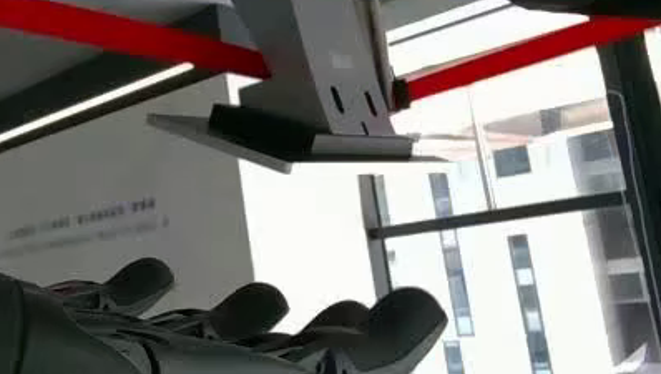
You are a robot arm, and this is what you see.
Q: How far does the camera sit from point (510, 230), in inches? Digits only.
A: 158
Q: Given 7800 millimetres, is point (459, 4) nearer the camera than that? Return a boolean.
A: true
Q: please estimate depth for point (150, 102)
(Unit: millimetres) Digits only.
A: 3755
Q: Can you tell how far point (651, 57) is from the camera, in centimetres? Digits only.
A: 351
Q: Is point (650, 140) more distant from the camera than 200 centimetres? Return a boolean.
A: true
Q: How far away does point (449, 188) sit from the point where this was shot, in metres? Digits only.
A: 4.18
